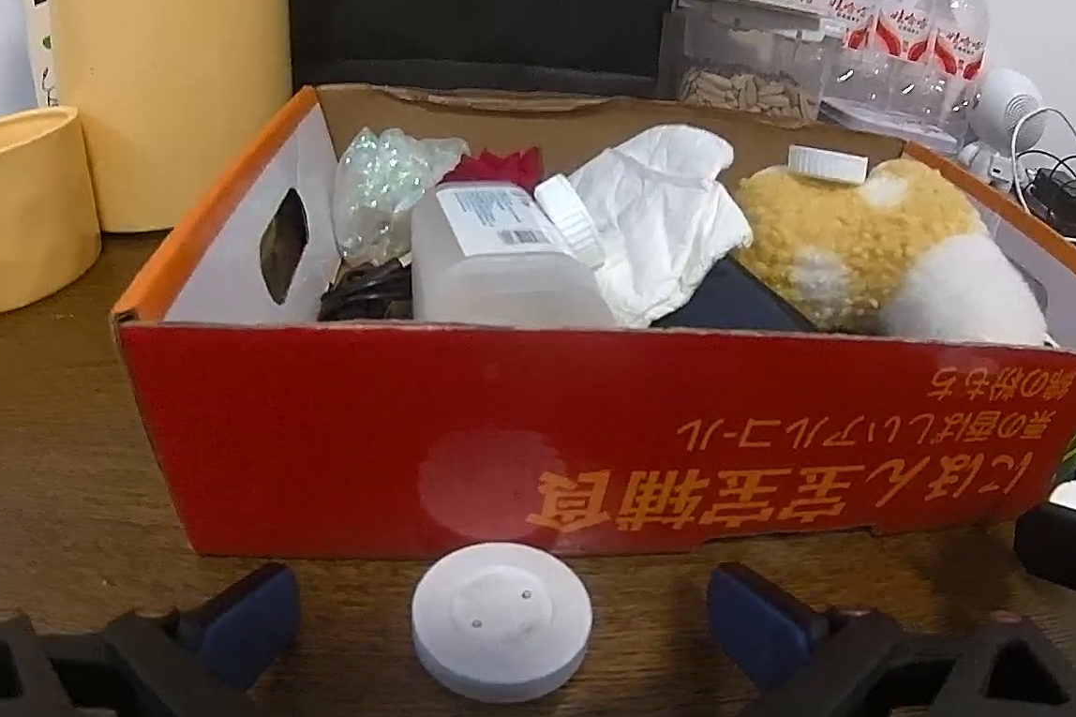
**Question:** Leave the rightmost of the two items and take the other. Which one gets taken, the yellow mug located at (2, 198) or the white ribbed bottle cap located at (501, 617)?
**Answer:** the yellow mug

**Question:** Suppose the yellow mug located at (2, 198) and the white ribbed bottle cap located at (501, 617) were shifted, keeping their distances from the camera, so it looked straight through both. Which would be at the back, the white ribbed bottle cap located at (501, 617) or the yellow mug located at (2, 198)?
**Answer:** the yellow mug

